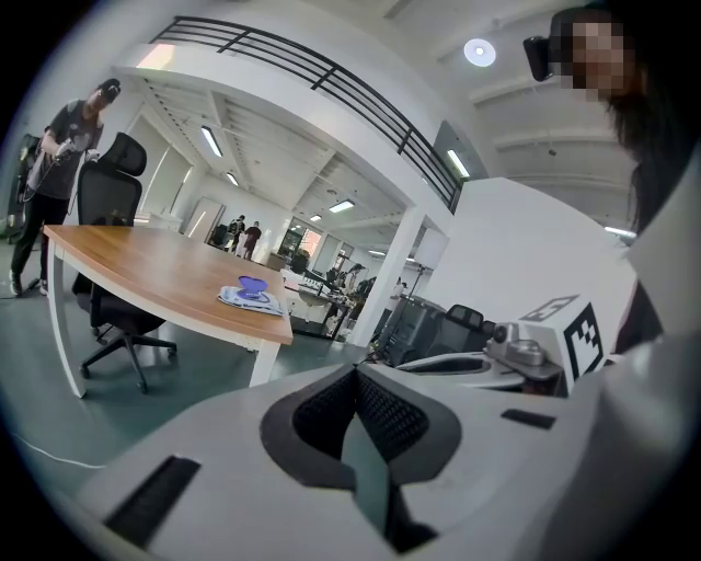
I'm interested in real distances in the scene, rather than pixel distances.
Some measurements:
distance the spot at (277, 243) to the spot at (322, 318) ... 3.64 m
estimated depth of the spot at (364, 152) ... 1.75 m
farther from lens, the spot at (277, 161) or the spot at (418, 184) ... the spot at (277, 161)
the spot at (277, 243) to the spot at (391, 206) depth separation ... 1.90 m
camera-nearest of the spot at (233, 199) and the spot at (322, 318) ... the spot at (322, 318)
distance from the spot at (233, 199) to the spot at (277, 161) ... 2.79 m
